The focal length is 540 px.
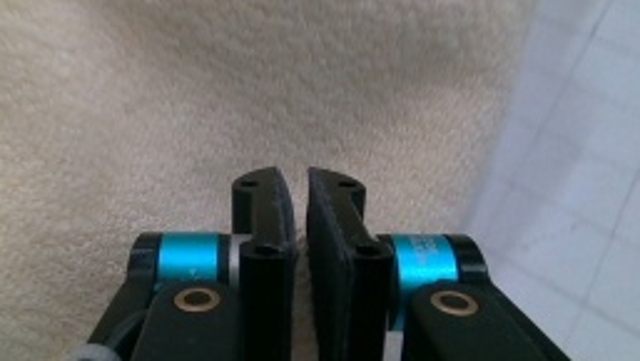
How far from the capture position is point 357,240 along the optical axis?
8.5cm

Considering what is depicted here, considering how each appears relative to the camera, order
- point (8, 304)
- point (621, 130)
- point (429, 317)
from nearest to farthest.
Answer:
point (429, 317) < point (8, 304) < point (621, 130)

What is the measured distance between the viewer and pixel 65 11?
0.130 m

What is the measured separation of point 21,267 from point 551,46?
0.153 metres

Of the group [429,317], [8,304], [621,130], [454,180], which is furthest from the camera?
[621,130]

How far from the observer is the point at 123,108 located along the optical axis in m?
0.128

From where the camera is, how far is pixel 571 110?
0.156 meters

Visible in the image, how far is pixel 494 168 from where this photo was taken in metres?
0.135

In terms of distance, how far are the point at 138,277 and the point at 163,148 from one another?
5.1cm

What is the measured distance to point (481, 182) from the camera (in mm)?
129

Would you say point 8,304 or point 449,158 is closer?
point 8,304

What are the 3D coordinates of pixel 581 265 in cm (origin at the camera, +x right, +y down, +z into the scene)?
(5.9, 2.0, 13.4)

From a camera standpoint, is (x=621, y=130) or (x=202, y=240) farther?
(x=621, y=130)

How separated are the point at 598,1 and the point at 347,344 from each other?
0.487 feet

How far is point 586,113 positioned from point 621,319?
0.057 meters

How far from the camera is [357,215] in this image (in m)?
0.092

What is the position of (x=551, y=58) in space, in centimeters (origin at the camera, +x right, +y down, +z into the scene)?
(6.5, -3.5, 16.5)

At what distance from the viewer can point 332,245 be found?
87 millimetres

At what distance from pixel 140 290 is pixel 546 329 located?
90mm

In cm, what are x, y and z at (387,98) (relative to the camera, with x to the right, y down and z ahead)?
(1.6, -2.0, 13.6)

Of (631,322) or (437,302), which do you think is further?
(631,322)

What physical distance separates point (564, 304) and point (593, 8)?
97 mm

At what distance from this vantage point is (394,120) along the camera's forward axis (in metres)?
0.135
